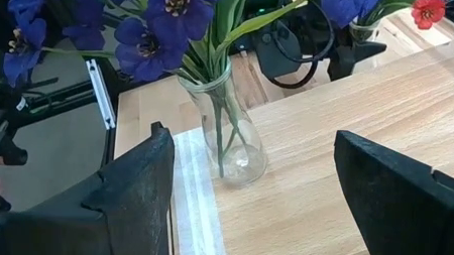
Input: How far is the fingertip position from the bloom at (147, 55)?
Output: 7.5 centimeters.
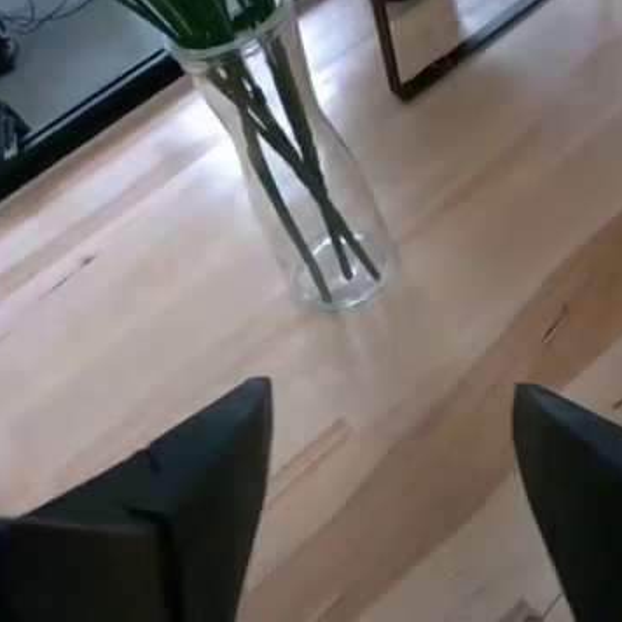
Input: How far is the fingertip position from the green flower stem at (259, 161)?
Output: 14.3 centimeters.
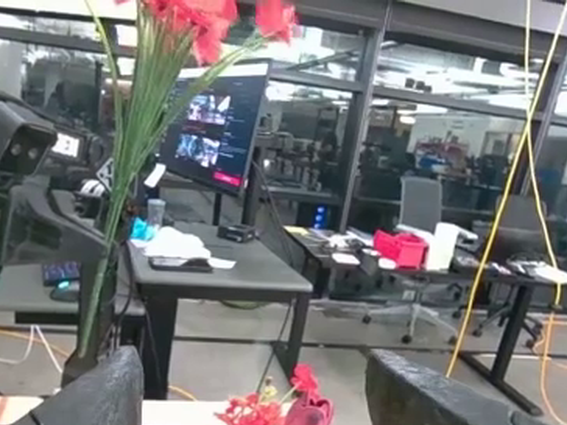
Input: How far is the fingertip position from the bloom at (310, 413)?
Output: 33.0 centimeters.
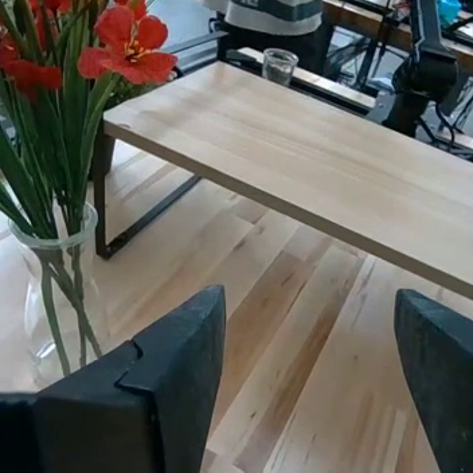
Input: How far is the fingertip position from the bloom at (132, 36)?
Output: 13.1 centimeters.
